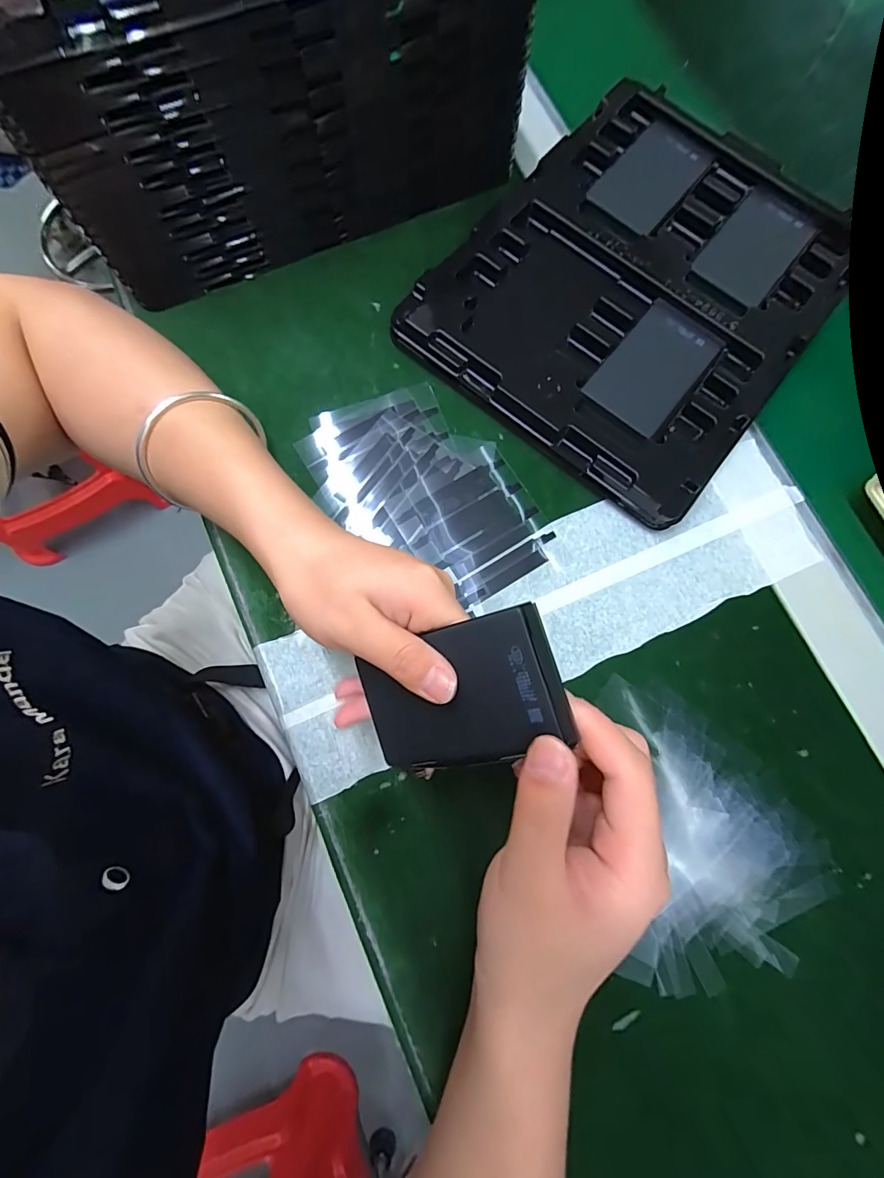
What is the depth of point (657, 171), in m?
0.321
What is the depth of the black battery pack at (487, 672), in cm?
18.5
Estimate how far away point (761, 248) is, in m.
0.312
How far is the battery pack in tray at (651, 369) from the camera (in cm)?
28.5
